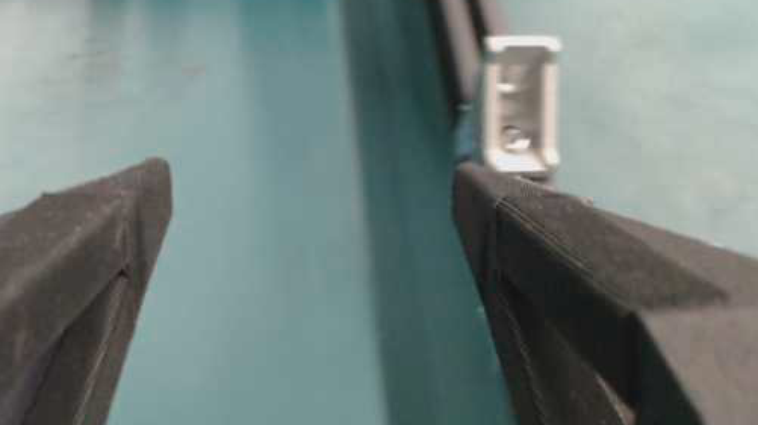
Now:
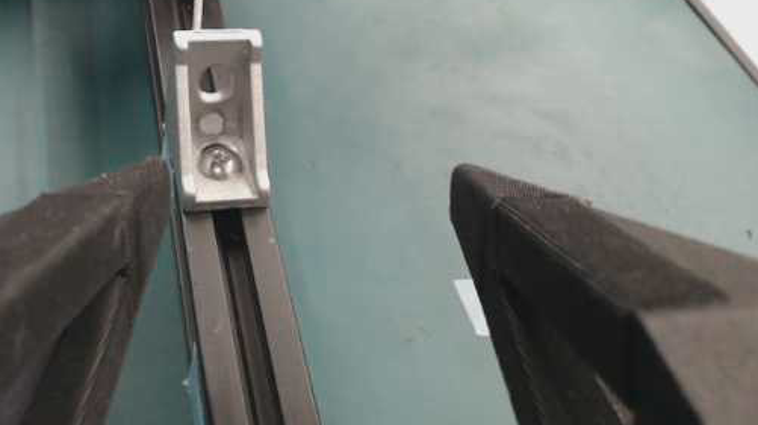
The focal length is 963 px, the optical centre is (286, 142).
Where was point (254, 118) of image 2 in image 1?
[546, 107]
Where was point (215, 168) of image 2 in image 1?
[509, 145]
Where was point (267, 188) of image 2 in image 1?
[554, 163]
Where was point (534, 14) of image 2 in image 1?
out of view
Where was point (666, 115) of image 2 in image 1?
out of view
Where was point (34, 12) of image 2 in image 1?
[324, 0]
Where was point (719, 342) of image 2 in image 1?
on the gripper
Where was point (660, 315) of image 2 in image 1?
on the gripper
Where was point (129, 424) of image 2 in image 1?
[435, 334]
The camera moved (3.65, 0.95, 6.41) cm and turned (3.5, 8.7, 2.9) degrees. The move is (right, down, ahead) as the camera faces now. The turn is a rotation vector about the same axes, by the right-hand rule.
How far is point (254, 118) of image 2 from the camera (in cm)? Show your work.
Match in image 1: (546, 107)
Lens distortion: small
With the camera's turn undone = (546, 107) rotated by (-3.5, -8.7, -2.9) degrees = (394, 157)
Shift in x = 394 - 254 = 140 px
Pixels from centre = 394 - 286 = 108 px
Depth = (focal length * move right - pixels from centre * move ahead) / shift = (963 * 3.65 - 108 * 6.41) / 140 = (3514.95 - 692.28) / 140 = 2822.67 / 140 = 20.2 cm
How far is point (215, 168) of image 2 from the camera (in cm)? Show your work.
Match in image 1: (509, 145)
Lens distortion: small
With the camera's turn undone = (509, 145) rotated by (-3.5, -8.7, -2.9) degrees = (361, 196)
Shift in x = 361 - 215 = 146 px
Pixels from centre = 361 - 286 = 75 px
Depth = (focal length * move right - pixels from centre * move ahead) / shift = (963 * 3.65 - 75 * 6.41) / 146 = (3514.95 - 480.75) / 146 = 3034.2 / 146 = 20.8 cm
